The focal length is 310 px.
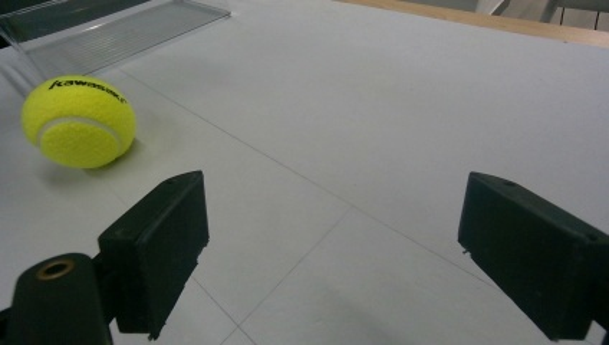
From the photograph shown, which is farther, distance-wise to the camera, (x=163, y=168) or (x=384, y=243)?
(x=163, y=168)

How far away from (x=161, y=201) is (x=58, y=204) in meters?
0.20

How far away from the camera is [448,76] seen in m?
0.29

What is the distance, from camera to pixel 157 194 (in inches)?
3.12

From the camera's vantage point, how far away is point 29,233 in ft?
0.67

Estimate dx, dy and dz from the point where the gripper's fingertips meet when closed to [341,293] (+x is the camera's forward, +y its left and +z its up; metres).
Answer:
(0.046, -0.010, -0.055)

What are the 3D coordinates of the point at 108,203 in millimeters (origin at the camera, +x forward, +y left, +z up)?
(216, 136, -22)

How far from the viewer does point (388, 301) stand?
154mm

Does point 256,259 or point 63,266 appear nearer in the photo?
point 63,266

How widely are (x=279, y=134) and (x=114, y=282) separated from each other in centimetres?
20.0

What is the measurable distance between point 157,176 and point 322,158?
12.3 cm

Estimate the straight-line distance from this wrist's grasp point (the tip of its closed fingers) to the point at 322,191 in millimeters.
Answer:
95

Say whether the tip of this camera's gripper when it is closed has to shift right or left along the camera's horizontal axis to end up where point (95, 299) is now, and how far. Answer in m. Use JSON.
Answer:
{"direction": "left", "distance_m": 0.044}

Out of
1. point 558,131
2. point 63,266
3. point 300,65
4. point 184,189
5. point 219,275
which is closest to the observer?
point 63,266

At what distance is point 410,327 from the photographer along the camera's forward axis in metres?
0.14

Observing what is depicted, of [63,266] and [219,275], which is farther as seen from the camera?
[219,275]

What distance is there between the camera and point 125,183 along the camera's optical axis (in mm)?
229

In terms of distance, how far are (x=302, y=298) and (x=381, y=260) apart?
0.154 feet

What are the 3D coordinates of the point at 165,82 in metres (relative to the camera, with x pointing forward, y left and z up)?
(0.331, 0.147, 0.095)

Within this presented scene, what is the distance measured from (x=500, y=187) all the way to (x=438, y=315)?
92 millimetres

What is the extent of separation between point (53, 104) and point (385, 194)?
0.725ft

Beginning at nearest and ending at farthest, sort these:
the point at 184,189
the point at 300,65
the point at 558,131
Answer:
the point at 184,189 → the point at 558,131 → the point at 300,65

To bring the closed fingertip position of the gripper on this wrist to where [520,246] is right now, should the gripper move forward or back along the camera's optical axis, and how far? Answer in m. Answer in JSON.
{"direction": "back", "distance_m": 0.038}

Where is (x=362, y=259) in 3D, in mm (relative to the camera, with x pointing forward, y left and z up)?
(171, -32, -48)

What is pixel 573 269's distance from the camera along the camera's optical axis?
6.2cm

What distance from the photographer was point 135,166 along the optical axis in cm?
24.1

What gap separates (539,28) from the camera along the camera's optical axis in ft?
1.22
